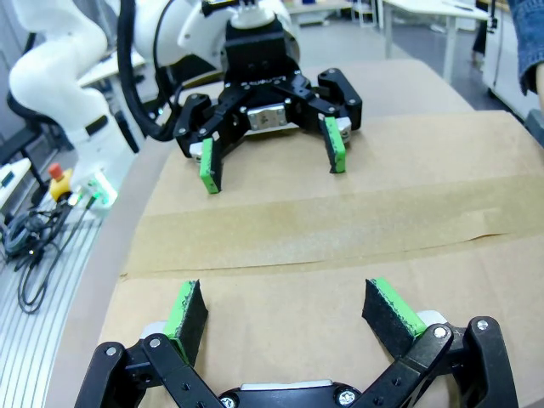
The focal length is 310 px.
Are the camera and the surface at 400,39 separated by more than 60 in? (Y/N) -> Y
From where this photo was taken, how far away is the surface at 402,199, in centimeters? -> 17.9
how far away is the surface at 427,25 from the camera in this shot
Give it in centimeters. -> 363.7
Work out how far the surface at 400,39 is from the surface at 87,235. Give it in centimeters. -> 380.7
